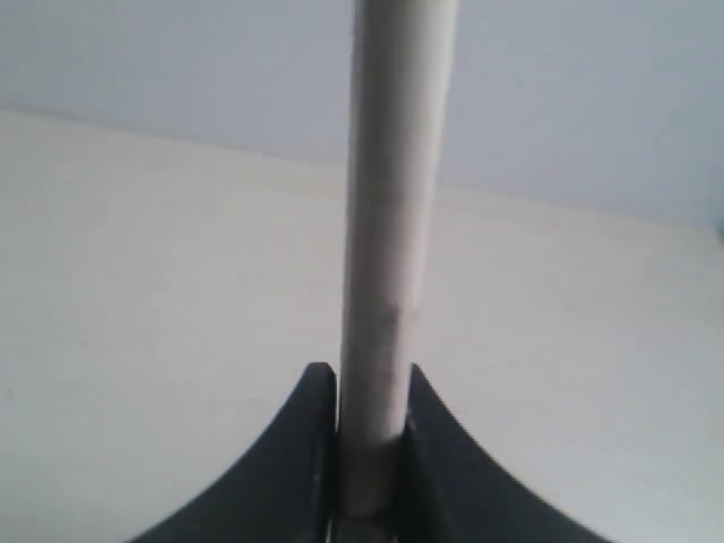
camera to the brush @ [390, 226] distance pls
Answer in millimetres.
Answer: around 69 mm
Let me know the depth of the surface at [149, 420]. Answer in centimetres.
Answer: around 29.6 cm
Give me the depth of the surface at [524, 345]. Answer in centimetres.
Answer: around 40.9 cm
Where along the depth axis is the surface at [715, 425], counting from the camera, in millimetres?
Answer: around 412 mm
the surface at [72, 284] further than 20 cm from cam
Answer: yes
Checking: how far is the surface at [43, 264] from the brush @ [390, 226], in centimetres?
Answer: around 33.5 cm
